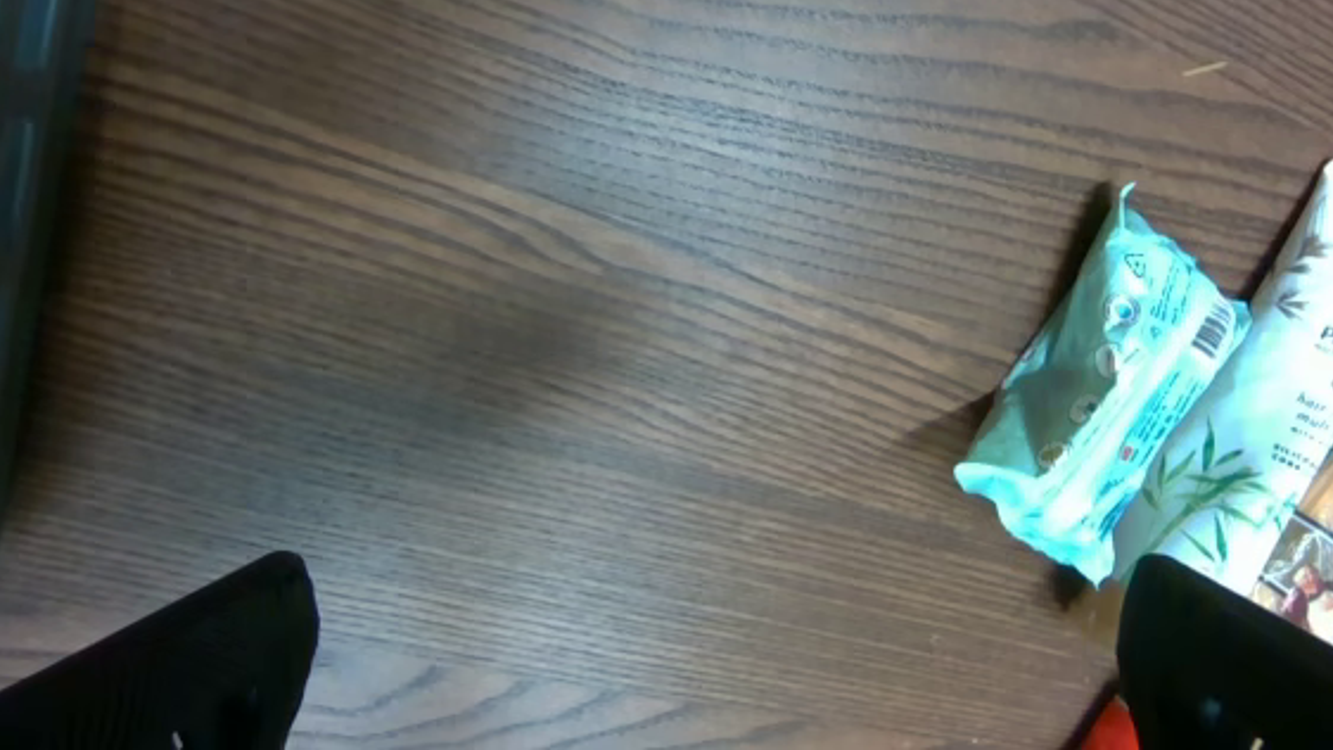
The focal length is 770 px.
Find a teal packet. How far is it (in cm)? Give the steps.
Pixel: (1115, 369)
Endpoints: (1020, 541), (1182, 253)
Apparent size = sqrt((1182 - 1020)^2 + (541 - 253)^2) = 330 px
True size ≈ 11.7 cm
Depth = focal length * true size / apparent size = 770 * 11.7 / 330 = 27.3 cm
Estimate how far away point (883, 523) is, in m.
0.292
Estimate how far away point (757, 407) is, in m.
0.269
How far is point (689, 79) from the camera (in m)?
0.238
